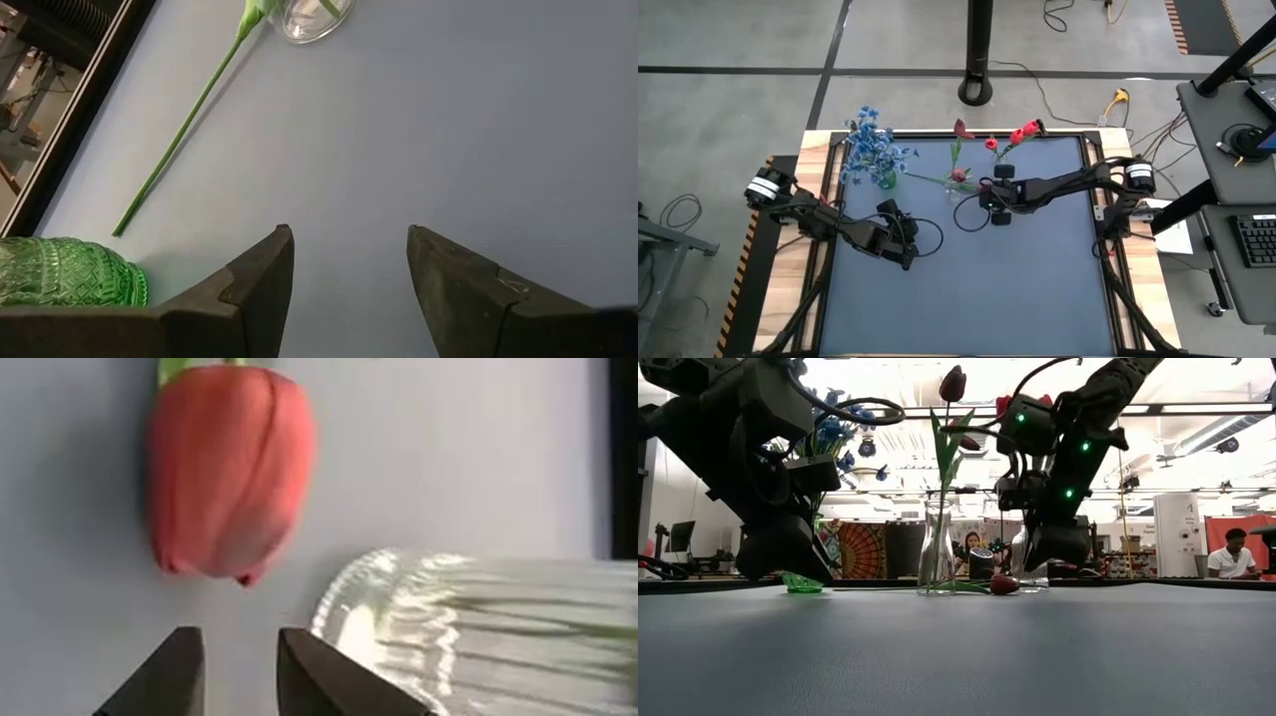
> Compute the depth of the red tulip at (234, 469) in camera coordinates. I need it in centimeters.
12.2
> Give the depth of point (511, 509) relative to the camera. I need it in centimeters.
24.2
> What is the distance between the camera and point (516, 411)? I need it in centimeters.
24.4
